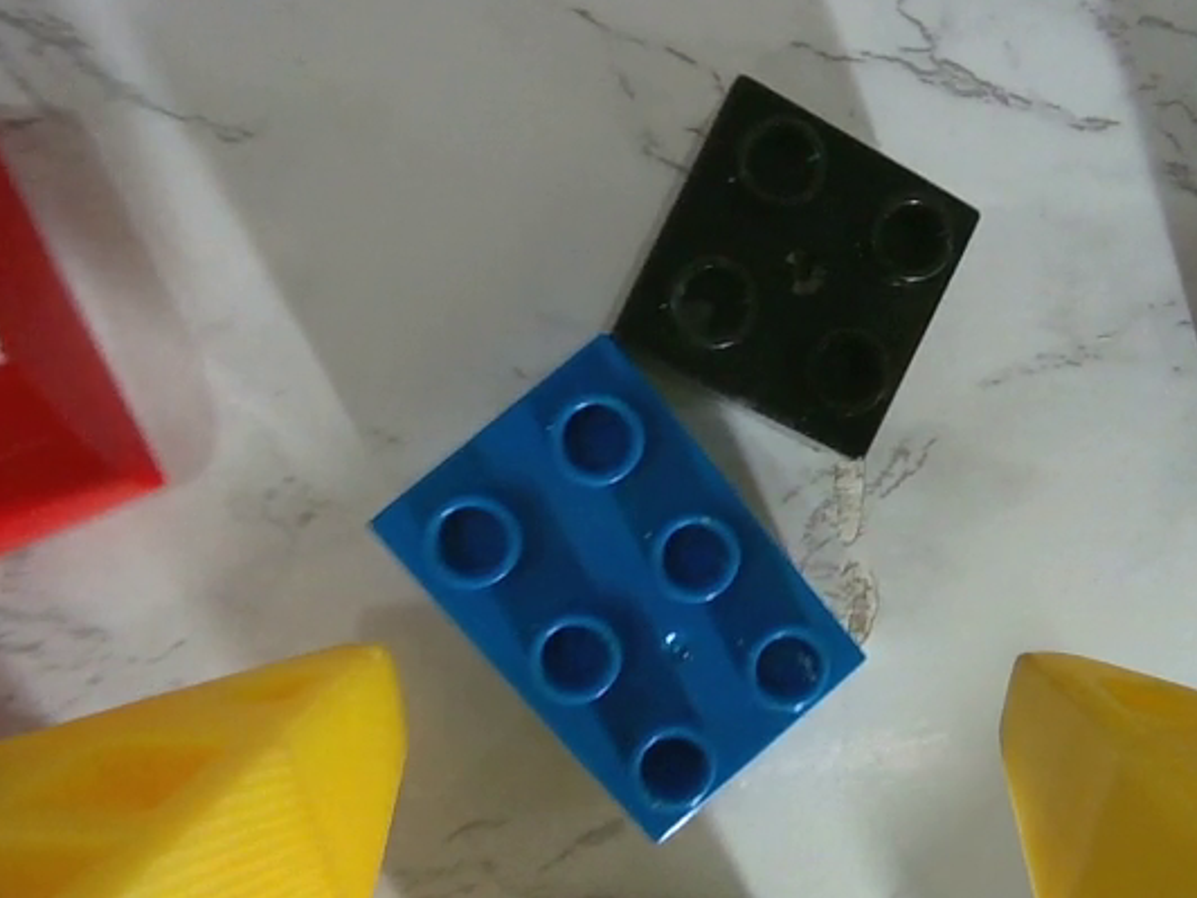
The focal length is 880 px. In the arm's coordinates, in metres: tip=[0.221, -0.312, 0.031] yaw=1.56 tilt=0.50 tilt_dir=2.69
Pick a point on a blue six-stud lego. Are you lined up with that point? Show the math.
Blue six-stud lego: at (619, 586)
Going straight down, the gripper lands at: (703, 691)
Gap right in the picture ≈ -0.009 m
Gap up in the picture ≈ 0.012 m
Picture right, in the arm's axes = (cos(yaw), sin(yaw)) = (cos(1.56), sin(1.56)) = (0.011, 1.000)
Picture up, in the arm's axes = (-sin(yaw), cos(yaw)) = (-1.000, 0.011)
Move = gap right × picture right + gap up × picture up = -0.009 × (0.011, 1.000) + 0.012 × (-1.000, 0.011) = (-0.012, -0.009) m
Goal = tip + move = (0.221, -0.312) + (-0.012, -0.009) = (0.209, -0.321) m
Distance to move = √((-0.012)² + (-0.009)²) = 0.015 m
Lined up (within 0.02 m)? 0.015 < 0.02, so yes
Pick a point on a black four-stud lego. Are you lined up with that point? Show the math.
Black four-stud lego: at (799, 264)
Going straight down, the gripper lands at: (703, 691)
Gap right in the picture ≈ 0.011 m
Gap up in the picture ≈ 0.046 m
Picture right, in the arm's axes = (cos(yaw), sin(yaw)) = (cos(1.56), sin(1.56)) = (0.011, 1.000)
Picture up, in the arm's axes = (-sin(yaw), cos(yaw)) = (-1.000, 0.011)
Move = gap right × picture right + gap up × picture up = 0.011 × (0.011, 1.000) + 0.046 × (-1.000, 0.011) = (-0.046, 0.012) m
Goal = tip + move = (0.221, -0.312) + (-0.046, 0.012) = (0.175, -0.300) m
Distance to move = √((-0.046)² + 0.012²) = 0.048 m
Lined up (within 0.02 m)? 0.048 ≥ 0.02, so no
